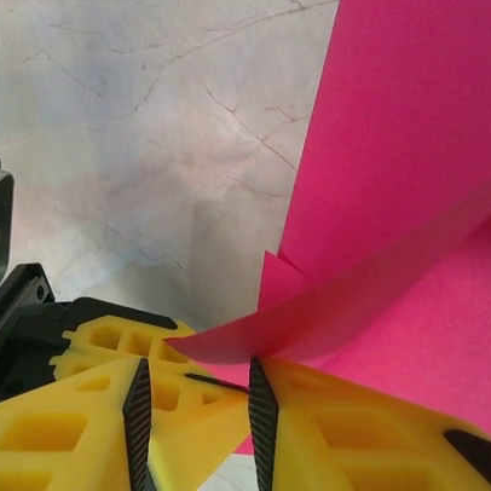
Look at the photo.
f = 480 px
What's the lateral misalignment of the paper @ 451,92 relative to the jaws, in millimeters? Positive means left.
-52
